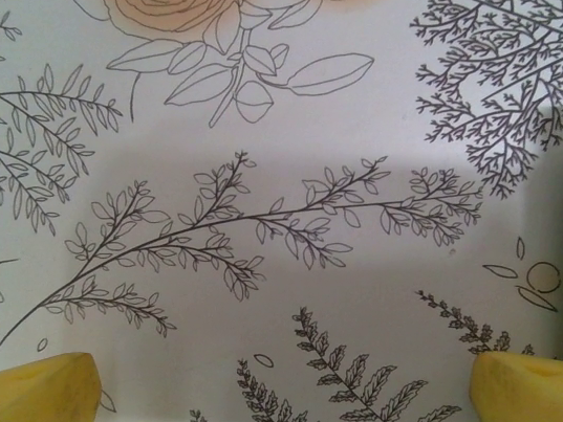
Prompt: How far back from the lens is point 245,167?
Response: ~9.9 cm

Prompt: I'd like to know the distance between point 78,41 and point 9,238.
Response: ~5.3 cm

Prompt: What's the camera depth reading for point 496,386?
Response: ~8.6 cm

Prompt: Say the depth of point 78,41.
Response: ~10.3 cm

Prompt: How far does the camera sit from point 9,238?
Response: ~10.7 cm

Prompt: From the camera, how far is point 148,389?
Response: ~10.3 cm

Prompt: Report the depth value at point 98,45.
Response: ~10.3 cm

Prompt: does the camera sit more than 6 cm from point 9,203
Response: yes

